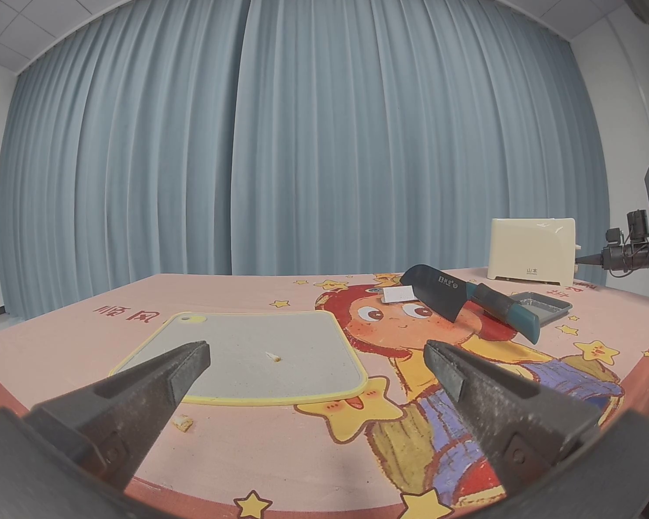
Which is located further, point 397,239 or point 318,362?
point 397,239

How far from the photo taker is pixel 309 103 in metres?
0.996

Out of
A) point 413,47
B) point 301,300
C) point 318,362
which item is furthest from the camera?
point 413,47

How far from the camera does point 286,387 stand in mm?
189

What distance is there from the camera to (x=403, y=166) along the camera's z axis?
1.083 m

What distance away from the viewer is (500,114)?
3.384 feet

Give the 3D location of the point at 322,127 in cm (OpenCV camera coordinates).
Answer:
(-0.4, -66.9, 102.5)

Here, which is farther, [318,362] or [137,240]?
[137,240]

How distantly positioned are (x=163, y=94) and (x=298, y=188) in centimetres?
102.9

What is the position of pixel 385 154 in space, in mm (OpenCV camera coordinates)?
(324, -537, 1070)

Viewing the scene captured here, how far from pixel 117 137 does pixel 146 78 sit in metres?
0.426

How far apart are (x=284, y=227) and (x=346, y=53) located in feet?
3.453

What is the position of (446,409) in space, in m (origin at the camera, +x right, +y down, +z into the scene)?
(0.100, 0.125, 0.155)

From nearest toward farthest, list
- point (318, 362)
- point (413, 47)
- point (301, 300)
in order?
1. point (318, 362)
2. point (301, 300)
3. point (413, 47)

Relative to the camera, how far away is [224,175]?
3.375 ft

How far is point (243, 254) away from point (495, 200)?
4.864 feet

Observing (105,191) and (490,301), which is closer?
(490,301)

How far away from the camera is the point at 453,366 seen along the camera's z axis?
0.247 feet

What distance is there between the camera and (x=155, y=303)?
0.369 meters

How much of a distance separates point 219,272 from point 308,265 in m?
0.470

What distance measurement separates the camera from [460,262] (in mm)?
1199

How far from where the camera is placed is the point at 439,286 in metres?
0.356

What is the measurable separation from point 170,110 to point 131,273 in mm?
1004
